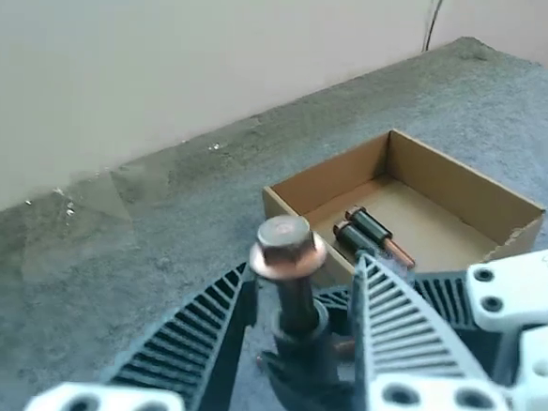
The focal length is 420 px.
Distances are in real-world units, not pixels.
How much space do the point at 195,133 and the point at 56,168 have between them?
15.9 centimetres

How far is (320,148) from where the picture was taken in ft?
1.576

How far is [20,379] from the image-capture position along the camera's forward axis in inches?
11.51

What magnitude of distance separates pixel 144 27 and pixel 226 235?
23.1cm

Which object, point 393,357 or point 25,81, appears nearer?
point 393,357

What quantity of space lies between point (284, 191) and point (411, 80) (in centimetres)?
34.0

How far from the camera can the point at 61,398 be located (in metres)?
0.074

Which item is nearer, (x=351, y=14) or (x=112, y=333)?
(x=112, y=333)

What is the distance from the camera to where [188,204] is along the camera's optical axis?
42.3 cm

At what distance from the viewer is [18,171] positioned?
435 mm

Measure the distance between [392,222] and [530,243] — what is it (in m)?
0.106

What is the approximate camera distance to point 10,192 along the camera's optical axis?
17.38 inches

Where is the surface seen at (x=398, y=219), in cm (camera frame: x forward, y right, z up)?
(37.9, 11.2, -1.2)

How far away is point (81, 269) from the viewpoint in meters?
0.367

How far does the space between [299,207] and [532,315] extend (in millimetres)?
280

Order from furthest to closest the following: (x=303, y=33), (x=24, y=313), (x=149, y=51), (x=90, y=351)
(x=303, y=33) → (x=149, y=51) → (x=24, y=313) → (x=90, y=351)

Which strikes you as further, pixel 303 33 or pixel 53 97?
pixel 303 33

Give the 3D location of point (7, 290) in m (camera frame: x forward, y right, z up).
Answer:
(0.356, -0.221, -0.070)

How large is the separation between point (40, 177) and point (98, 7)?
0.184 meters

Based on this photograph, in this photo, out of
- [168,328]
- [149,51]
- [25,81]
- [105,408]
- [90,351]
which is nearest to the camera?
[105,408]

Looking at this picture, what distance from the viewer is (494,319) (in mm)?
116

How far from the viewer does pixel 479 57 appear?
25.07 inches

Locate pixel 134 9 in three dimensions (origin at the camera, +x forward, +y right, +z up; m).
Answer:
(0.418, -0.137, 0.193)
